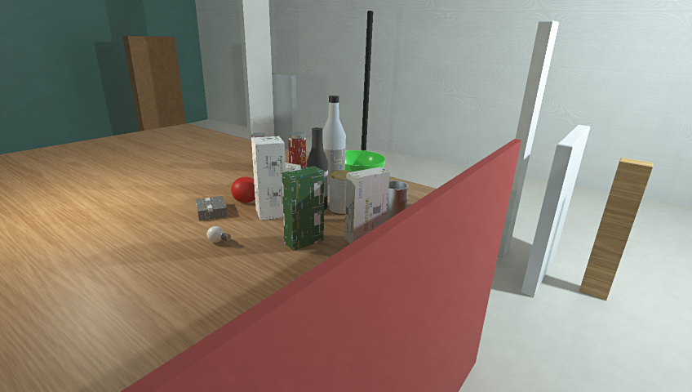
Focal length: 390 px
[request] what is distance of the surface at (428, 275) to the camera
Give it in cm. Just the number.
[reply] 75.8
[request] what is distance of the box at (365, 202) to the camera
Give it in cm. Just the number.
[reply] 90.7
[request] what is distance of the jar at (297, 149) to the camera
Give it in cm. Just the number.
[reply] 138.6
[request] what is distance of the surface at (81, 202) to the camera
Give it in cm. Just the number.
[reply] 112.1
[request] what is distance of the surface at (335, 96) to the camera
Give it in cm. Just the number.
[reply] 112.5
[request] what is distance of the surface at (332, 143) to the camera
Give it in cm. Just the number.
[reply] 114.9
